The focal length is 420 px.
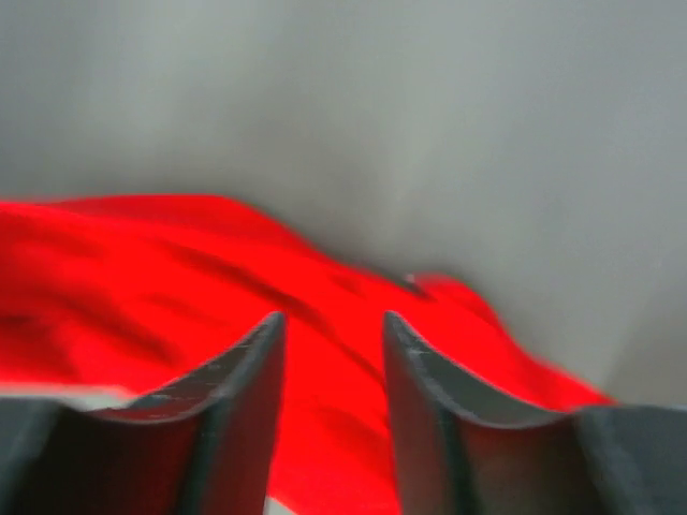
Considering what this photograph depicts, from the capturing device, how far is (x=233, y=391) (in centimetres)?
7.9

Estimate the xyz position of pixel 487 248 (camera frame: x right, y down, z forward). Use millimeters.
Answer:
(101, -9, 294)

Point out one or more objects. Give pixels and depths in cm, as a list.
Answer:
- red cloth [162, 291]: 30.8 cm

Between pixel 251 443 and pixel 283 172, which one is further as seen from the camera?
pixel 283 172

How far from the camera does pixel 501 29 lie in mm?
282

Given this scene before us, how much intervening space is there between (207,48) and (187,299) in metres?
0.19

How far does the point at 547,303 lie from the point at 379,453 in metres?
0.16

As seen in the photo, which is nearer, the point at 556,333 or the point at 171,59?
the point at 556,333

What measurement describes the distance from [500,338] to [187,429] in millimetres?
275

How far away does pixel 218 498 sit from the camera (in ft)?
0.22

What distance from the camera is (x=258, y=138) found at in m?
0.32

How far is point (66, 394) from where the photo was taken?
0.33 m

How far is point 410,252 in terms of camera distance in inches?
11.92

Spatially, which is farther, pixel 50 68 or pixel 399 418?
pixel 50 68

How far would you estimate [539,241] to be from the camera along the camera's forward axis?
28.8cm

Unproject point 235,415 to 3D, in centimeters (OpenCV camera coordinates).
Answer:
(-1.9, 2.7, 7.3)

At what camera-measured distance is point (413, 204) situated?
30.0 cm

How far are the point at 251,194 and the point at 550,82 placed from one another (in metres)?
0.22
